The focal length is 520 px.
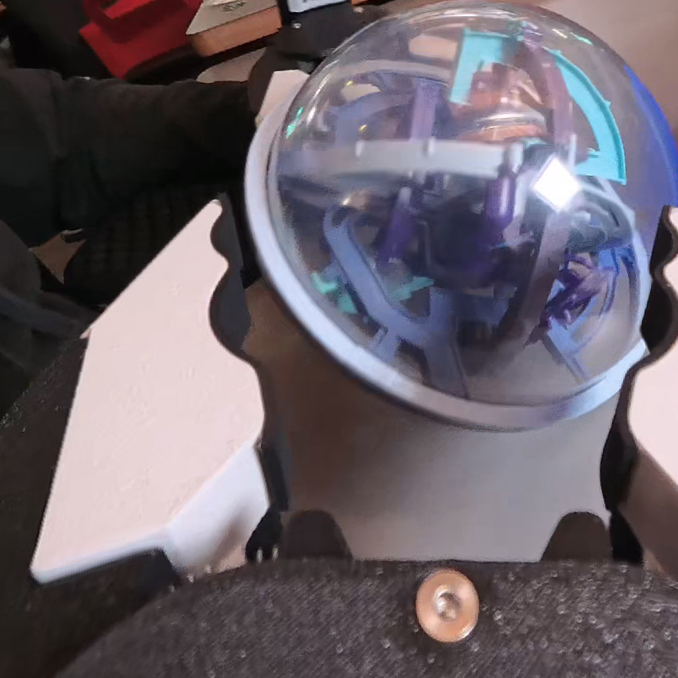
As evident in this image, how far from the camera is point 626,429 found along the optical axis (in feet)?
0.223

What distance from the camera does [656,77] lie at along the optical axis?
321 mm

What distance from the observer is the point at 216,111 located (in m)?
0.398

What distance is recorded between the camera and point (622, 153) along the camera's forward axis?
0.421 ft

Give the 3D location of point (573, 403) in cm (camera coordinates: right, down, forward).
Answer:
(6.7, 1.8, 14.1)

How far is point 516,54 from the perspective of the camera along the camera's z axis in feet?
0.444

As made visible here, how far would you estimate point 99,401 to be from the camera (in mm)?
86

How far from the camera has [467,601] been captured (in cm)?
5.6

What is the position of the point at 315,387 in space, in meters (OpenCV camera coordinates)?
(-0.007, 0.021, 0.285)

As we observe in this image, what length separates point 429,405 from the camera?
137mm

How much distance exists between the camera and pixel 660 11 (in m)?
0.372

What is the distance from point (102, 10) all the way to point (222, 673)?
1.207 meters

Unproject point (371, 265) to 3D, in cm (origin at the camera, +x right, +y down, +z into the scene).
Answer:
(1.1, -2.1, 14.5)
